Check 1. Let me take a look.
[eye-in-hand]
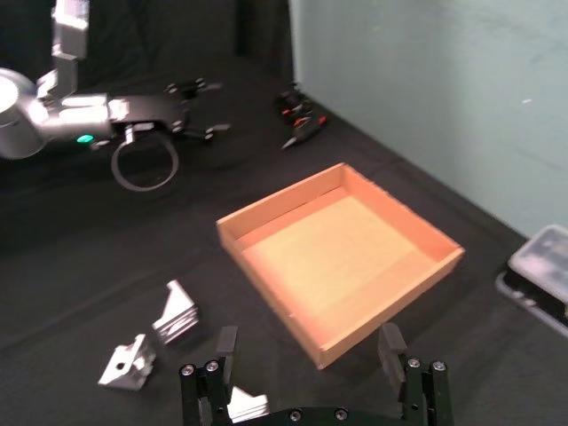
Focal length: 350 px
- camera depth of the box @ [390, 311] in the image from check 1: 34.8 centimetres
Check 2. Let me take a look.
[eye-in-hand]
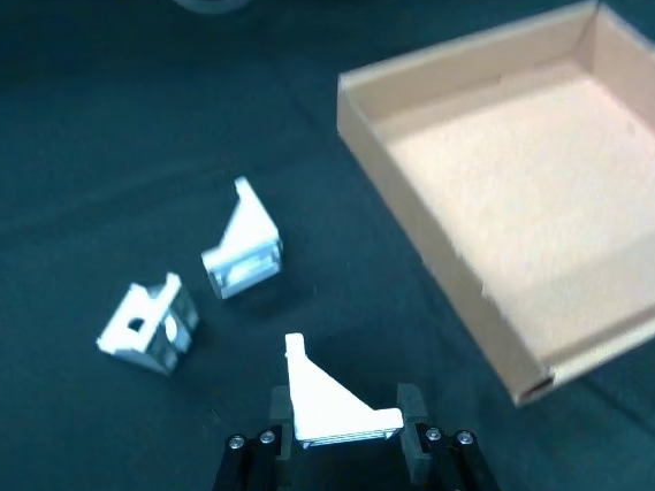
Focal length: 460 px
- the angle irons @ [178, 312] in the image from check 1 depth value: 33.7 centimetres
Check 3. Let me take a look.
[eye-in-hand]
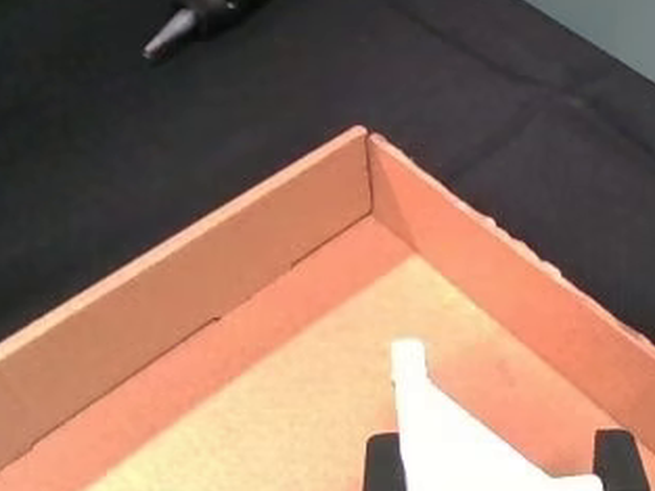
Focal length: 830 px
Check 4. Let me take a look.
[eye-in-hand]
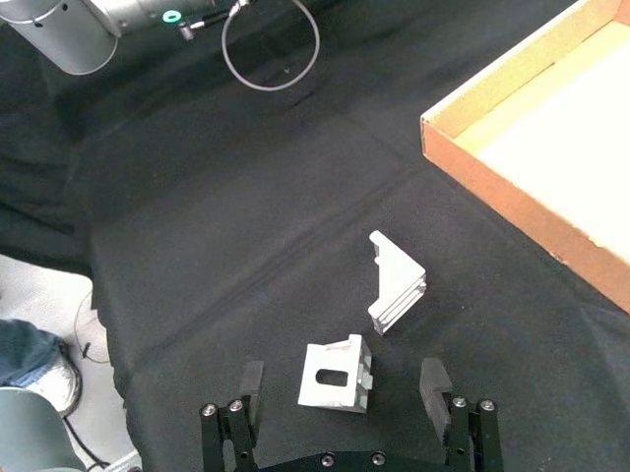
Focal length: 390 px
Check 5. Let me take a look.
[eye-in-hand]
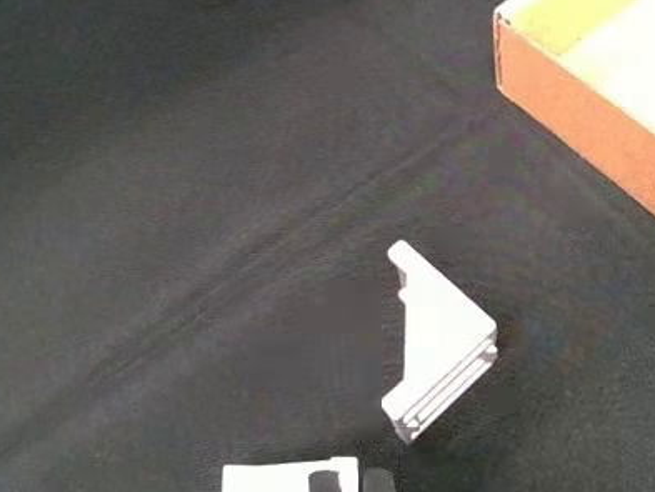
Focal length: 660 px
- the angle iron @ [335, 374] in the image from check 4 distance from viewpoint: 23.2 centimetres
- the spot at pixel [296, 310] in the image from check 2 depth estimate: 23.8 centimetres
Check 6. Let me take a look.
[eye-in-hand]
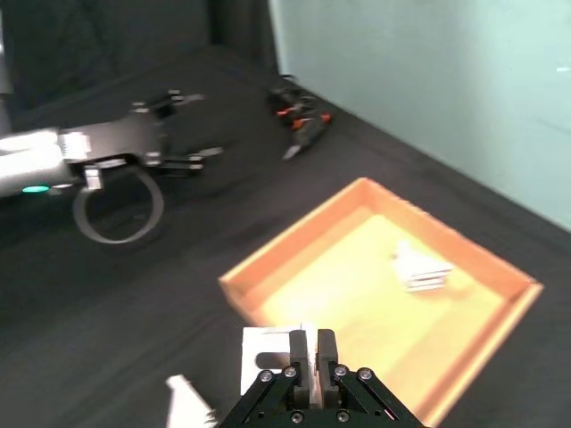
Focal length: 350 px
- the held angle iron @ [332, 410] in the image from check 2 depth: 14.9 centimetres
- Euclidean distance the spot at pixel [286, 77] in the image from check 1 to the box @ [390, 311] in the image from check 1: 99.5 centimetres
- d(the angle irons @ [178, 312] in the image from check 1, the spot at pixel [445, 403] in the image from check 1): 27.0 centimetres
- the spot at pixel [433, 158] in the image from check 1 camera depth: 87.4 centimetres
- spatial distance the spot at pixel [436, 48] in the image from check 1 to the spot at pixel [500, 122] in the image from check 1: 21.3 centimetres
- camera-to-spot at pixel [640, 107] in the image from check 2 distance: 31.7 centimetres
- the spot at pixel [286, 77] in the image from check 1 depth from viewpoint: 116.9 centimetres
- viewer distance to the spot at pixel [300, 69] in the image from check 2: 33.6 centimetres
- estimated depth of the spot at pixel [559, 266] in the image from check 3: 28.2 centimetres
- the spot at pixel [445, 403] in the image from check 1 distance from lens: 12.0 centimetres
